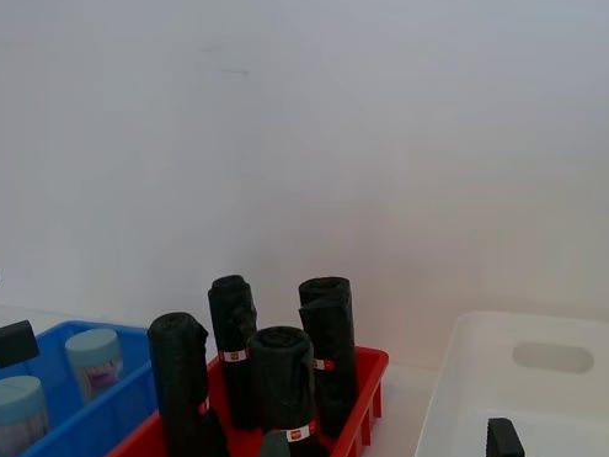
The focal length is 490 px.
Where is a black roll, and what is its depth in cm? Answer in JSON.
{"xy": [197, 447], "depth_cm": 39.5}
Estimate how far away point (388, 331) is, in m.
0.615
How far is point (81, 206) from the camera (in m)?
0.672
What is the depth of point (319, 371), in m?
0.455
